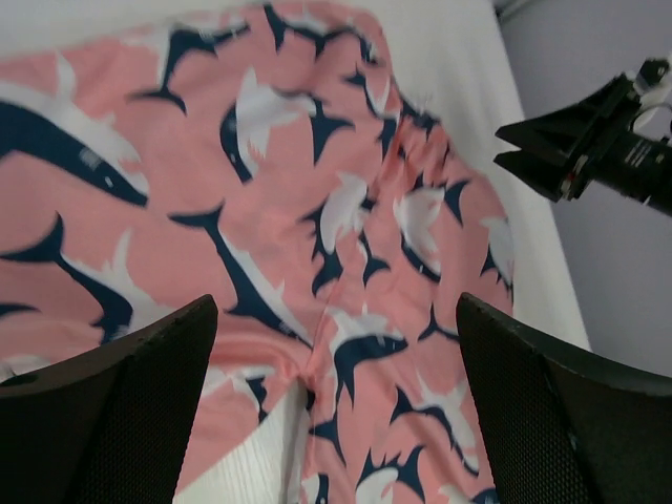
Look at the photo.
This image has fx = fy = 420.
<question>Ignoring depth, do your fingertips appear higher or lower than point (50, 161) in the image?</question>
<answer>lower</answer>
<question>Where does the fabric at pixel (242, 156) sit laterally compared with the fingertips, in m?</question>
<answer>left: 0.083 meters</answer>
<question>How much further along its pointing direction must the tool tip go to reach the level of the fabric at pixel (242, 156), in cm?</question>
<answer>21.0 centimeters</answer>
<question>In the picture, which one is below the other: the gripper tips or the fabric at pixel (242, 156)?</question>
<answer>the gripper tips</answer>
